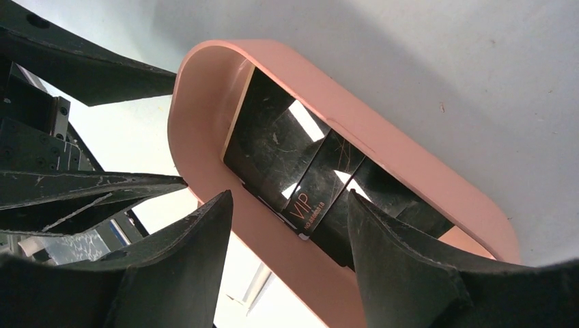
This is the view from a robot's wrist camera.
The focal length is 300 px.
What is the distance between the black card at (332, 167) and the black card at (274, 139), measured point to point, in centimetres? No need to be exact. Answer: 4 cm
